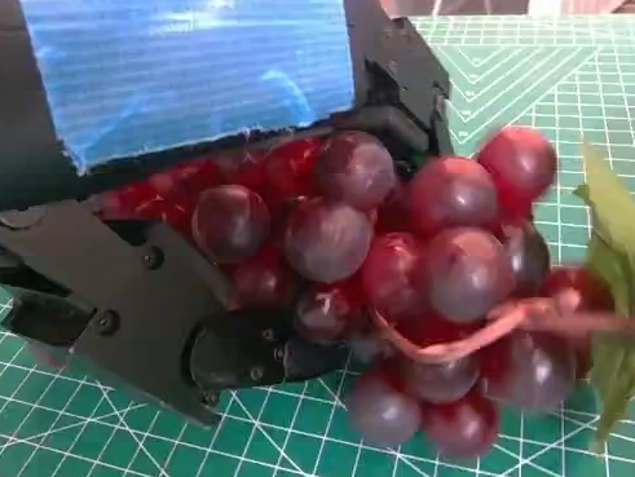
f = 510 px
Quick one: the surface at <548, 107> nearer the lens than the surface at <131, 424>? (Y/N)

N

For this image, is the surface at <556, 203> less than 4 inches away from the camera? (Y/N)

N

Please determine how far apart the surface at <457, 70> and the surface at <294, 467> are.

8.0 inches

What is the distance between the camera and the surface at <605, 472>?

4.3 inches

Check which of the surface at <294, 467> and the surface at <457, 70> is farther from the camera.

the surface at <457, 70>

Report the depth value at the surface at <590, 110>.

8.2 inches

